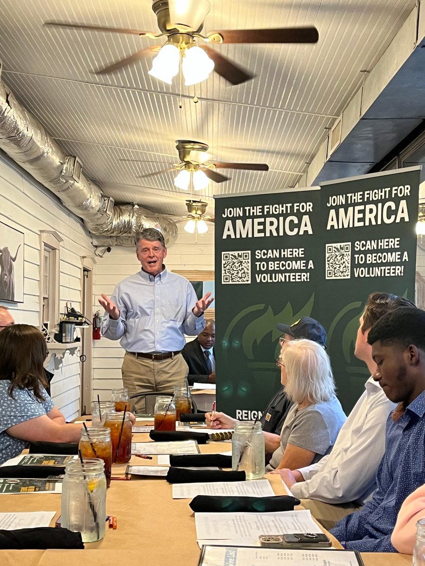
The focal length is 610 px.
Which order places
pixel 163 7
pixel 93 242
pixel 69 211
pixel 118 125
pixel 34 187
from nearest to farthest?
pixel 163 7 < pixel 118 125 < pixel 34 187 < pixel 69 211 < pixel 93 242

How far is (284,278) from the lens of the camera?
418 cm

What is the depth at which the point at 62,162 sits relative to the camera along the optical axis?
5699 millimetres

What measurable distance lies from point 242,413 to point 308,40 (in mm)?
2454

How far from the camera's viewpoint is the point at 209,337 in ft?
20.9

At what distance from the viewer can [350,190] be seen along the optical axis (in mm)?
3809

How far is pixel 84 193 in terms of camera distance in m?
6.79

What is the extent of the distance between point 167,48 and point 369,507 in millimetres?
2251

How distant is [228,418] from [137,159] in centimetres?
420

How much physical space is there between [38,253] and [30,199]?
586 mm

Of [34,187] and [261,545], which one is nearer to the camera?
[261,545]

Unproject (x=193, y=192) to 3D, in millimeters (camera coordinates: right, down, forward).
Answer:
(-237, -1154, 7738)

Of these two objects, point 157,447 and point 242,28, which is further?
point 242,28

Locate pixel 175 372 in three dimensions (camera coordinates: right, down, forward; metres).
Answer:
(-0.26, 0.63, 4.26)

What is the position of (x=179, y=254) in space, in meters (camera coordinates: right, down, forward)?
(-0.56, -0.48, 10.32)

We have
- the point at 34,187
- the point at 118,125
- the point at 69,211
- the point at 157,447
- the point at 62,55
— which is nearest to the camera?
the point at 157,447

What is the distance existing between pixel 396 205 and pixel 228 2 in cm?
146

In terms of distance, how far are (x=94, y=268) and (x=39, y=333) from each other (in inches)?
292

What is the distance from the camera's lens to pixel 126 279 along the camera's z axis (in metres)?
4.42

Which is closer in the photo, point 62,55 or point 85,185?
point 62,55

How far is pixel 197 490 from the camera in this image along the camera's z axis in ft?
5.74

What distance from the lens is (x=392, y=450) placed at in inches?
71.0

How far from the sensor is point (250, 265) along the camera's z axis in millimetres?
4277
